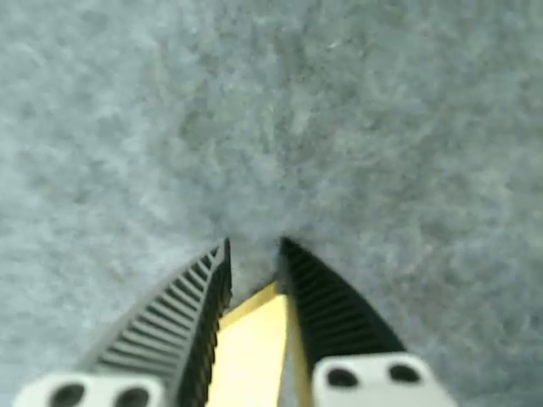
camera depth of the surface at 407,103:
11 cm
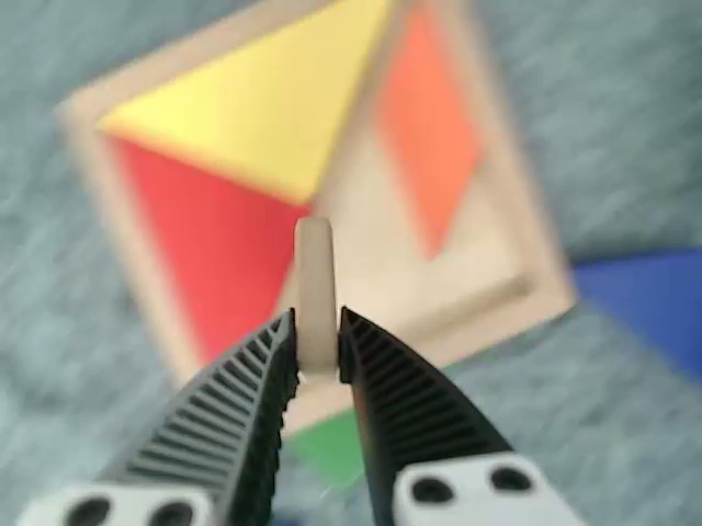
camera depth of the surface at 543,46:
16 cm
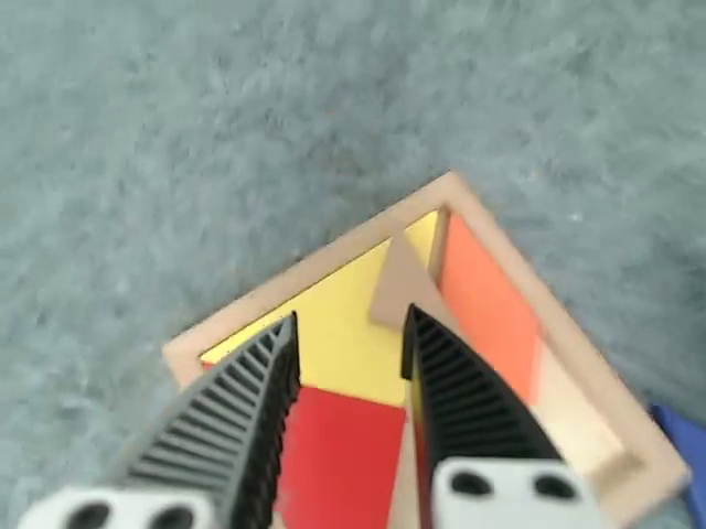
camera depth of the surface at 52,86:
21 cm
